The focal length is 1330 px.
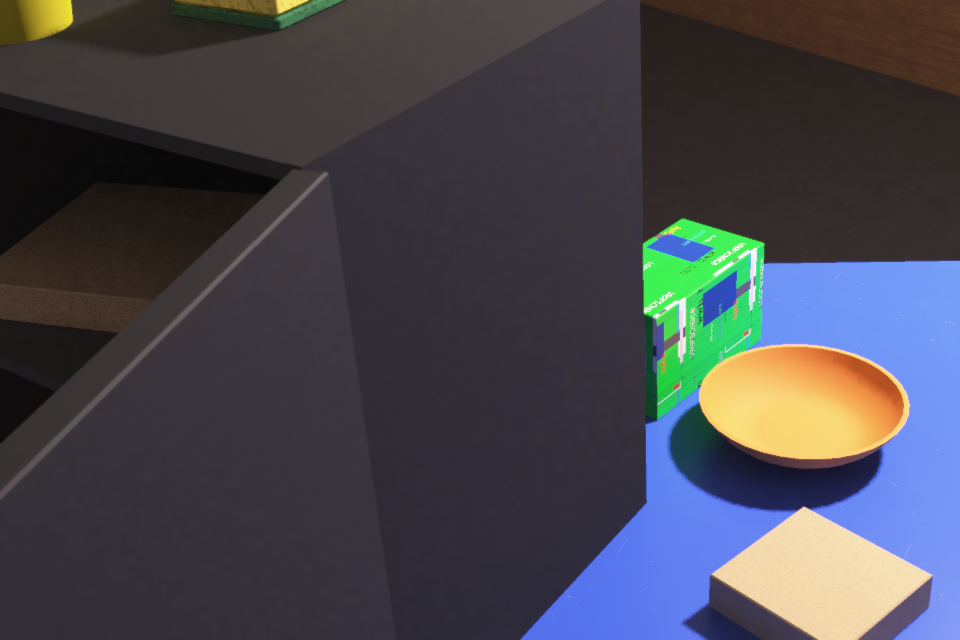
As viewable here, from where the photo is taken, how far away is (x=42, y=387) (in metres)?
0.806

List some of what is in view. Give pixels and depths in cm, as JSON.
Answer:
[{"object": "bowl", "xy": [803, 405], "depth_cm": 83.1}]

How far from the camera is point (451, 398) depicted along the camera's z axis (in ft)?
1.870

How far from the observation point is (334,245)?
46.4 centimetres

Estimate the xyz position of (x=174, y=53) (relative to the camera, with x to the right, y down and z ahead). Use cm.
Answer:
(-13.2, -11.5, 57.4)

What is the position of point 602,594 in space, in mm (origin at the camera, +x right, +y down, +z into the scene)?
(65, 145, 703)

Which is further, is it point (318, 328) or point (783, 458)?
point (783, 458)

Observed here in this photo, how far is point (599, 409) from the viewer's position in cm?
68.7

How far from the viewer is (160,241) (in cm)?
70.5

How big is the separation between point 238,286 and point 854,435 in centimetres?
50.4

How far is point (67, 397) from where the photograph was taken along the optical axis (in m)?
0.341

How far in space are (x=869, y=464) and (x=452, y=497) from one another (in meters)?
0.308

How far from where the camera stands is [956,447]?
0.790 metres

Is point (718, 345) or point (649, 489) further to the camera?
point (718, 345)

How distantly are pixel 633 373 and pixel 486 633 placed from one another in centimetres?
16.0

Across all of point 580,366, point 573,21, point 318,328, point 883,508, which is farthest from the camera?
point 883,508

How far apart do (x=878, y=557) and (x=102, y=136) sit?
50.3 cm

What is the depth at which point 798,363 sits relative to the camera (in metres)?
0.846
